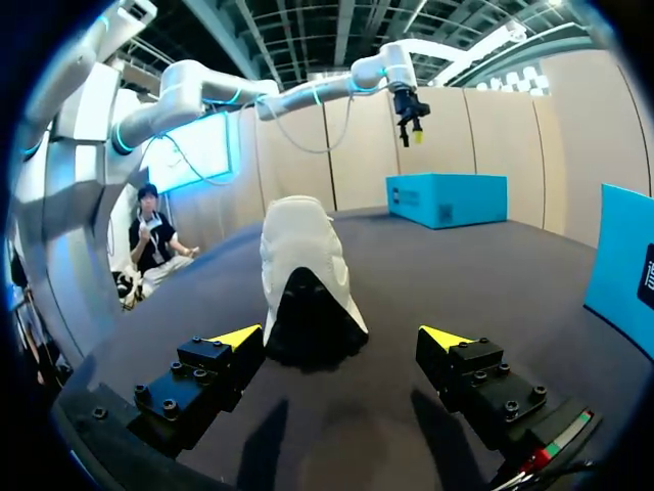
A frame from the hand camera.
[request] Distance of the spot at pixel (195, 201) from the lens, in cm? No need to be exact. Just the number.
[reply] 181
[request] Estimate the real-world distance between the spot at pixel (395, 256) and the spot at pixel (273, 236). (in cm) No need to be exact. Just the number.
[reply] 27
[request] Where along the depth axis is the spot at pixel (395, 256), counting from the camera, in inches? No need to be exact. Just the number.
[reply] 14
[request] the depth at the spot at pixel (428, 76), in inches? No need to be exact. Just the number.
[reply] 124
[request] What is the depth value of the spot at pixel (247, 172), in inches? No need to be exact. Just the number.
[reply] 73
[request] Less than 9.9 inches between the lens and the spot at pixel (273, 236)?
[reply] yes
